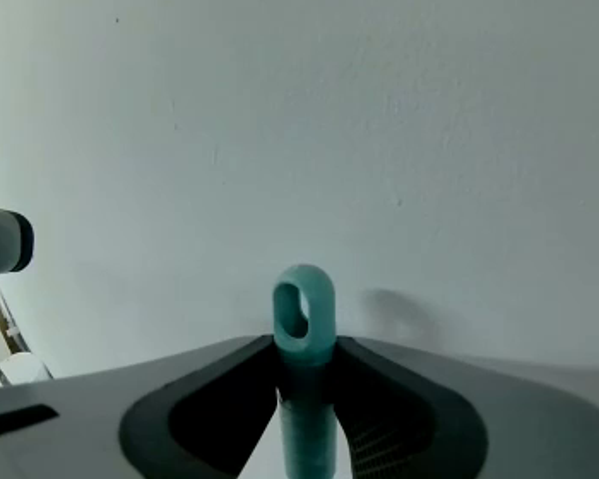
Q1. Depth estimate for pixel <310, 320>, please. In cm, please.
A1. Pixel <310, 320> appears at a camera distance of 10.0 cm.

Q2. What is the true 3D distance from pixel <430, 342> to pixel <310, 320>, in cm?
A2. The straight-line distance between pixel <430, 342> and pixel <310, 320> is 5.2 cm.

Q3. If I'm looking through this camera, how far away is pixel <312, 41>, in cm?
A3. The distance from the camera to pixel <312, 41> is 7.6 cm.

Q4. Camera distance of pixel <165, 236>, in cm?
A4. Looking through the camera, pixel <165, 236> is about 14.3 cm away.

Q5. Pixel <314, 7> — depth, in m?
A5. From the viewpoint of this photo, pixel <314, 7> is 0.071 m away.

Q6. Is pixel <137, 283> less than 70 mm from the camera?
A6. No.

